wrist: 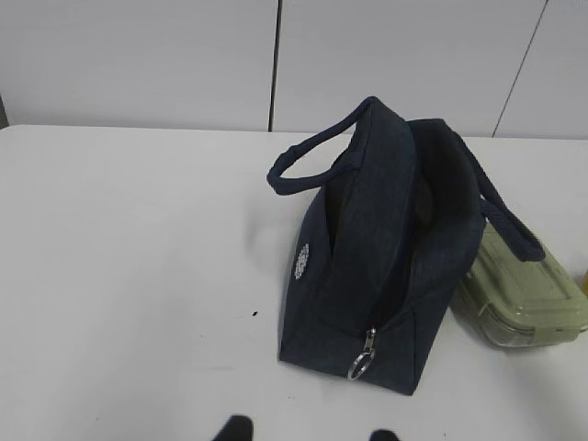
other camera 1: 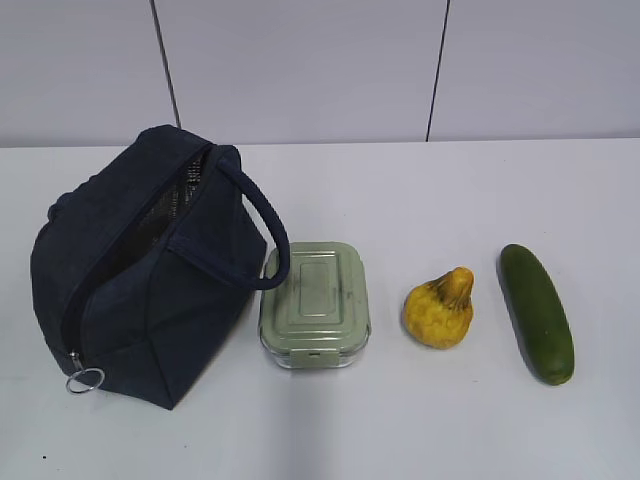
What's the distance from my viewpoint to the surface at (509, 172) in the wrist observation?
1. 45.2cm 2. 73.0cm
2.
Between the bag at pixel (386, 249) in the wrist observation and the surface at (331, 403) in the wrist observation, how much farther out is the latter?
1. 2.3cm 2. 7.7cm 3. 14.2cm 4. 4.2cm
2.
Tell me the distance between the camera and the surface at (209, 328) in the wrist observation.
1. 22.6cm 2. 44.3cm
2.
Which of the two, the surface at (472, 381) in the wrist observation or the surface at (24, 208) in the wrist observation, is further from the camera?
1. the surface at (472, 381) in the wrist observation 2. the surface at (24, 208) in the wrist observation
2.
